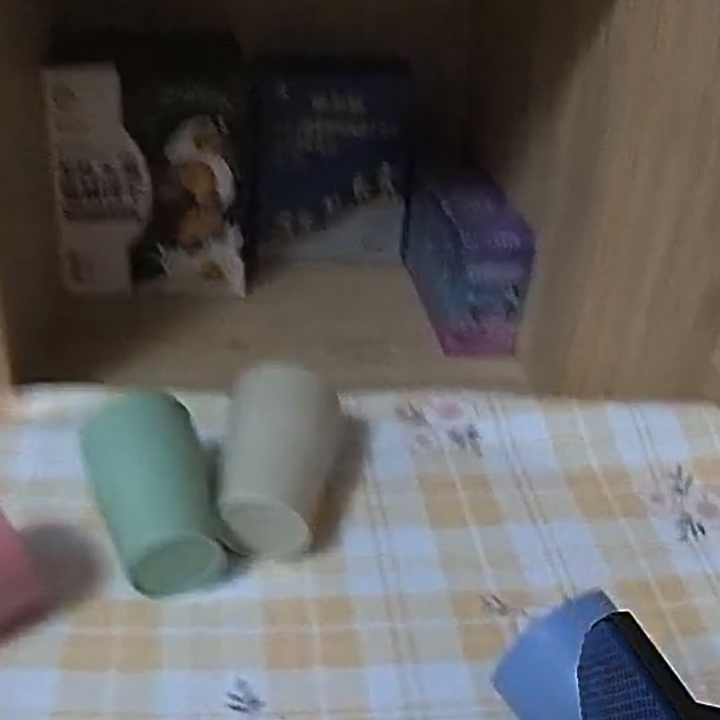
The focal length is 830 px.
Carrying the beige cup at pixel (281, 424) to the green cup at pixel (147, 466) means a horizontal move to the left in the frame.
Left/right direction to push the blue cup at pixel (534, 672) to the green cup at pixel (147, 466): left.
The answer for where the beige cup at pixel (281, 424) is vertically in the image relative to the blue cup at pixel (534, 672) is up.
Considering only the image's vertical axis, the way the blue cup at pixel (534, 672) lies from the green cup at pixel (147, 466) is down.
